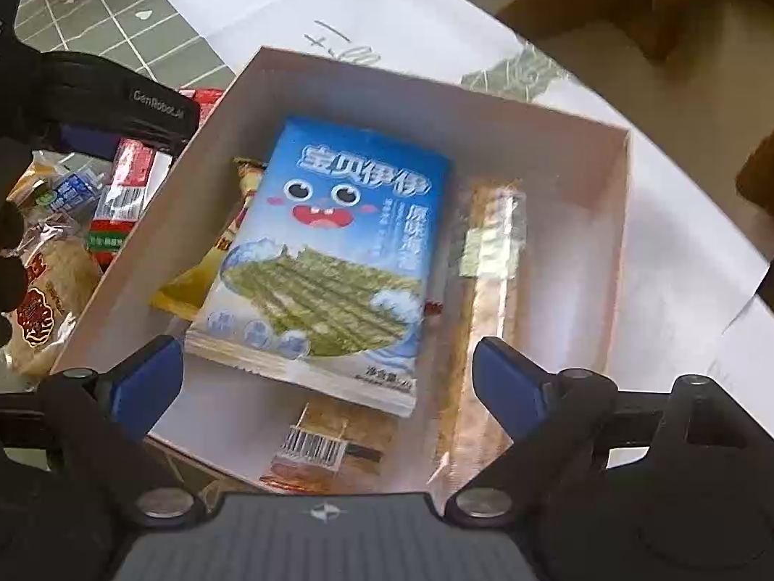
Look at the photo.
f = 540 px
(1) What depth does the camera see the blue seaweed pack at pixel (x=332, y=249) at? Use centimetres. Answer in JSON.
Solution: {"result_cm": 23}
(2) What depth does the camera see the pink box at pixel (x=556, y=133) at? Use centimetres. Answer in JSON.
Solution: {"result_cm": 24}
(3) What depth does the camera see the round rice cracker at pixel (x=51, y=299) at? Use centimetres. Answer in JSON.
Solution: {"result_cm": 26}
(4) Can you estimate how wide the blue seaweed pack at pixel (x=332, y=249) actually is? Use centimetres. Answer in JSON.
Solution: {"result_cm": 8}
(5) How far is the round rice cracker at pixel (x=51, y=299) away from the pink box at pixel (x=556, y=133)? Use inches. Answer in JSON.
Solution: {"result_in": 11}
